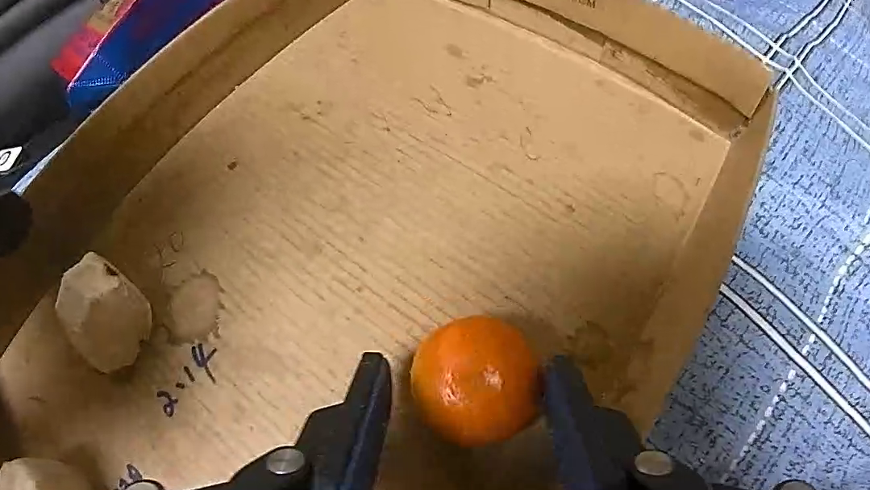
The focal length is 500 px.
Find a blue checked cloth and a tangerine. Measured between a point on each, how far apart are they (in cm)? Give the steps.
Blue checked cloth: at (836, 248), depth: about 15.7 cm
Tangerine: at (477, 381), depth: about 11.1 cm
Difference across the image: about 14.8 cm
Depth difference = 15.7 - 11.1 = 4.6 cm
Distance = sqrt(difference across the image^2 + depth difference^2) = sqrt(14.8^2 + 4.6^2) = 15.5 cm
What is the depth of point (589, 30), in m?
0.190
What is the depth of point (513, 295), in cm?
14.9
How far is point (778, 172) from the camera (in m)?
0.173
